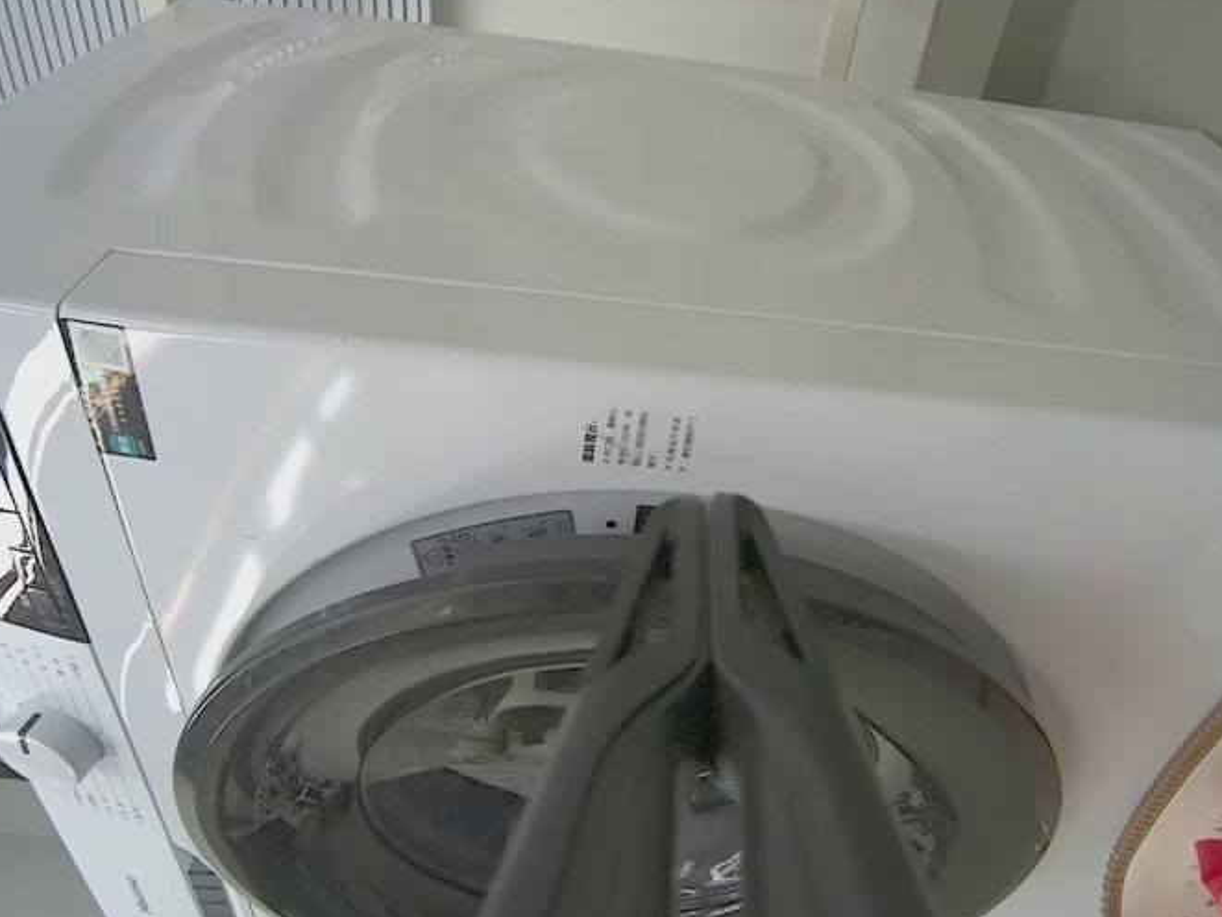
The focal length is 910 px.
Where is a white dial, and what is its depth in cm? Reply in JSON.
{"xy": [43, 740], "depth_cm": 52.2}
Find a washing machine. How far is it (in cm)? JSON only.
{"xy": [339, 300], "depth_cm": 39.0}
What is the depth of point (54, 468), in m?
0.42
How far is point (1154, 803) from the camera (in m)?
0.54
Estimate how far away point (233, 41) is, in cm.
62.3
